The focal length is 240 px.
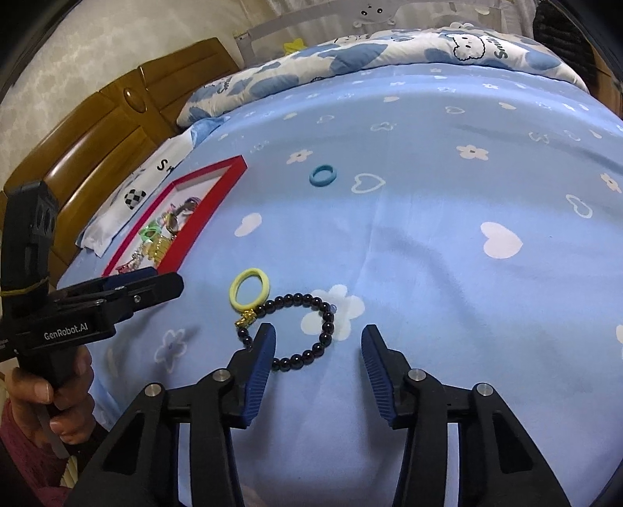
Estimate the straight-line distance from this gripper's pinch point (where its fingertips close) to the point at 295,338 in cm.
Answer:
3.1

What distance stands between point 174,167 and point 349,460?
2.787ft

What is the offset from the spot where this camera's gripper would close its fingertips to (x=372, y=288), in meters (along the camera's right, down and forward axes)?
(0.037, -0.022, 0.030)

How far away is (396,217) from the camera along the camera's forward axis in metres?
0.195

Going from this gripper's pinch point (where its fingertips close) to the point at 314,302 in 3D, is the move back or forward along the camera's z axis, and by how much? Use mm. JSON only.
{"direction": "forward", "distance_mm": 36}

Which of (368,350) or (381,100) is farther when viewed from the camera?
(381,100)

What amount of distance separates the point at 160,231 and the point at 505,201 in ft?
1.600

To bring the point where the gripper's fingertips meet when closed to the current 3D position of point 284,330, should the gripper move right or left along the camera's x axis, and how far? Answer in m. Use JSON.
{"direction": "left", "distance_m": 0.024}

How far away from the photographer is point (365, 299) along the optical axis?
156 mm

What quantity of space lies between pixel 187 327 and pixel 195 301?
1.16 inches

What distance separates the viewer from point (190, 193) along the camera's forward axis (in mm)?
420

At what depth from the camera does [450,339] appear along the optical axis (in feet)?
0.390

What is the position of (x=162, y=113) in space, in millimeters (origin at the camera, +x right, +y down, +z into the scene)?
(-801, -802, 865)

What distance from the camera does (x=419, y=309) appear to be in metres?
0.138

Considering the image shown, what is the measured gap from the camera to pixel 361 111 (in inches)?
14.94

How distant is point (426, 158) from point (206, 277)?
0.277 meters

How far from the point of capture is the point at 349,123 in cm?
35.6

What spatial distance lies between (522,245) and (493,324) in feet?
0.249

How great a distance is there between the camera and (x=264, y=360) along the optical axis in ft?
0.326

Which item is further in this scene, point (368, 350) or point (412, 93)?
point (412, 93)

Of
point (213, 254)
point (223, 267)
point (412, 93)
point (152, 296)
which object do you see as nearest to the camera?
point (152, 296)

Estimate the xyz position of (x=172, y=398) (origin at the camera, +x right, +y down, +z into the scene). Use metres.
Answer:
(-0.050, 0.046, 0.064)

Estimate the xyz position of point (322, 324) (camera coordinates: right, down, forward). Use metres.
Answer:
(0.004, 0.038, 0.155)

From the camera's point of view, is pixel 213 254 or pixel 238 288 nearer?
pixel 238 288

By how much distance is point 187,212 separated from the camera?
339 millimetres

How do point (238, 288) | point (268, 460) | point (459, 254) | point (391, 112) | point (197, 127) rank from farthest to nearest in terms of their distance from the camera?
point (197, 127) → point (391, 112) → point (238, 288) → point (459, 254) → point (268, 460)

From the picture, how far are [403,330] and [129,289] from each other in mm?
170
